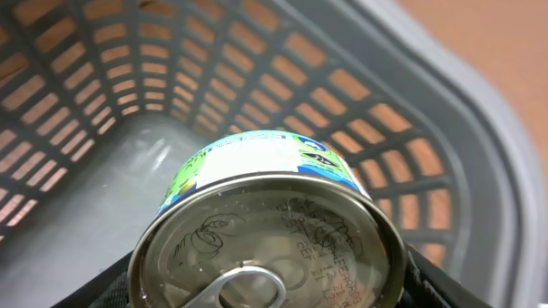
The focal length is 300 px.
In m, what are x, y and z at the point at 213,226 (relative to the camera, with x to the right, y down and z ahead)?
(-0.015, 0.018, 0.072)

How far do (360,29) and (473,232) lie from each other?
0.413 feet

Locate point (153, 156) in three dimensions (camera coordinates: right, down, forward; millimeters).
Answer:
(-136, 3, 331)

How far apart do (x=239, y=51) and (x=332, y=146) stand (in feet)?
0.348

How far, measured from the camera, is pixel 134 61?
10.03 inches

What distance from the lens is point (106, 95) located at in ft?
0.864

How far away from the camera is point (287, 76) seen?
0.209 metres

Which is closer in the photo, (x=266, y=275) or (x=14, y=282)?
(x=266, y=275)

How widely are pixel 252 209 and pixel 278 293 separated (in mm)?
25

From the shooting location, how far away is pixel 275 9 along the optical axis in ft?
0.560

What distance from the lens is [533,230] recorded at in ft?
0.462

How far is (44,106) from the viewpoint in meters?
0.206

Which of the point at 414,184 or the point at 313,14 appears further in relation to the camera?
the point at 414,184

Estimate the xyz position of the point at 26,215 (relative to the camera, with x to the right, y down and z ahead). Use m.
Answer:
(-0.222, 0.055, 0.260)

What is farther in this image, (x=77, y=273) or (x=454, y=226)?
(x=77, y=273)

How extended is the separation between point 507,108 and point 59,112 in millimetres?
298

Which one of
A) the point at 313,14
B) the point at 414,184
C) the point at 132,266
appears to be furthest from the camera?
the point at 414,184

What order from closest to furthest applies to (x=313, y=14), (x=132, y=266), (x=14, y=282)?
(x=132, y=266) → (x=313, y=14) → (x=14, y=282)

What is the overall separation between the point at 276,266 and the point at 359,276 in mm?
23

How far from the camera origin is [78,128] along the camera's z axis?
25.5cm

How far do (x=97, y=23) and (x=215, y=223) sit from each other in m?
0.198

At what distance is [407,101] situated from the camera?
0.580 ft

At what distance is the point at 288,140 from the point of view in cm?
8.6
